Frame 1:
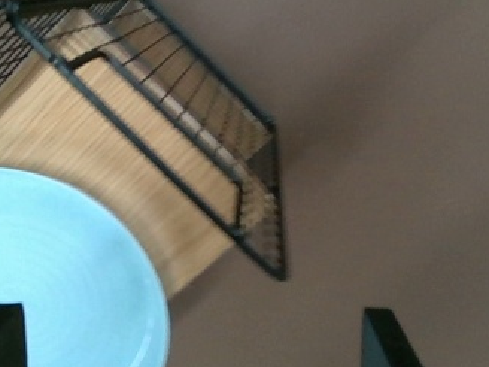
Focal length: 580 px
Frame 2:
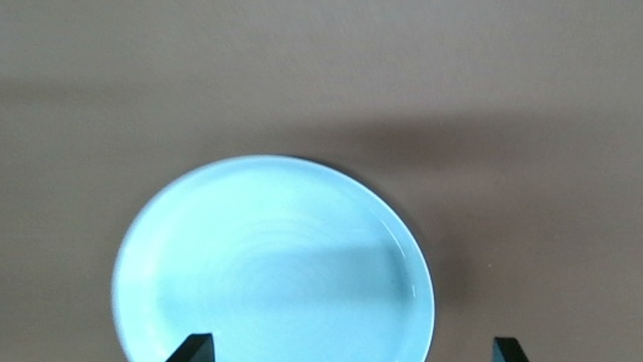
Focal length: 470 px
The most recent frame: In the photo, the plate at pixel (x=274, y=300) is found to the left of the gripper.
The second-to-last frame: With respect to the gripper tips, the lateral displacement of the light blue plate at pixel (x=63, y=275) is 0.085 m to the left.
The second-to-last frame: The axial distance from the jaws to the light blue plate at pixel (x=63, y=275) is 0.152 m.
